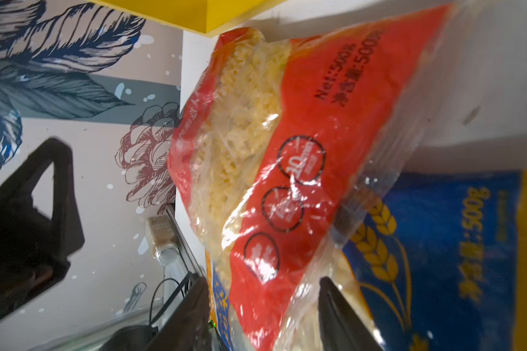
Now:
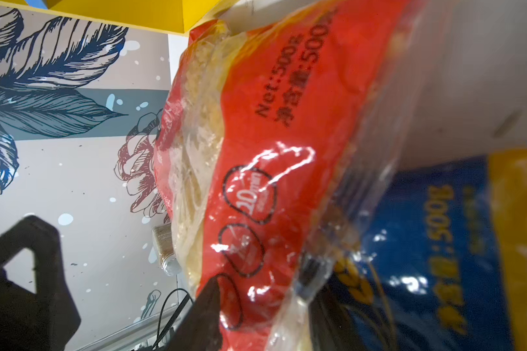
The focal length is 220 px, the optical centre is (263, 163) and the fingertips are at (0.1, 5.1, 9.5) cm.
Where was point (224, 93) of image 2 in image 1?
[284, 81]
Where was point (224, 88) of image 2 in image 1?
[283, 78]
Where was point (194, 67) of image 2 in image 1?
[232, 64]
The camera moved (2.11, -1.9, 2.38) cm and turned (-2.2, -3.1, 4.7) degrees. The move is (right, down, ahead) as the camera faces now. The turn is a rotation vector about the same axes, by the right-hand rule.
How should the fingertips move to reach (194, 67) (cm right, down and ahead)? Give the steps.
In image 1: (232, 64)
Lens distortion: small
Without the rotation = (232, 64) rotated by (2.2, 3.1, -4.7) degrees = (235, 57)
Shift in x = 235 − 194 = 41 px
Pixels from centre = 235 − 263 = -28 px
Depth = (focal length × move right − pixels from centre × move ahead) ÷ shift = (220 × 2.11 − (-28) × 2.38) ÷ 41 = (464.2 − (-66.64)) ÷ 41 = 530.84 ÷ 41 = 12.9 cm
Right of the camera ≈ -4.1 cm
Down from the camera ≈ -5.3 cm
From the fingertips = (right, down, depth) − fingertips = (-4.1, -5.3, 12.9) − (0.1, 5.1, 9.5) = (-4.2, -10.4, 3.4) cm
Would closing now pinch that exact spot? no
